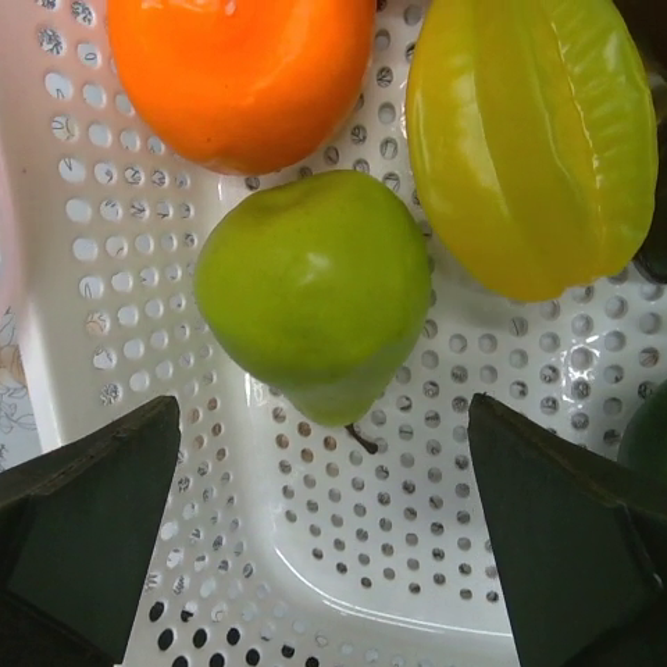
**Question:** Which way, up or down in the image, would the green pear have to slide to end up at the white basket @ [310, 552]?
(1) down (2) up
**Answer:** (1)

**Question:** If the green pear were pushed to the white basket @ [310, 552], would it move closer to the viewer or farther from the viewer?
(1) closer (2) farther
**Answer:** (2)

